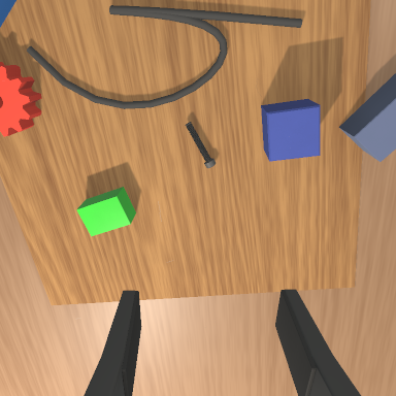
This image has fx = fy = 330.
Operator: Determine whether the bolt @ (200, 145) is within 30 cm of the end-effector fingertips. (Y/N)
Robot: Y
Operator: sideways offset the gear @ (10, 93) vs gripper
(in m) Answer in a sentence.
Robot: The lateral offset of the gear @ (10, 93) from the gripper fingertips is 0.146 m left.
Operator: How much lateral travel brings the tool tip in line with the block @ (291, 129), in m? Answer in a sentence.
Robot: Lining my fingers up with the block @ (291, 129) takes a sideways move of 0.070 m right.
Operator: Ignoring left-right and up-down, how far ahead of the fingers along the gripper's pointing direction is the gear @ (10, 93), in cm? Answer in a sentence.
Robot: The forward distance from the fingertips along the approach axis to the gear @ (10, 93) is 18.6 cm.
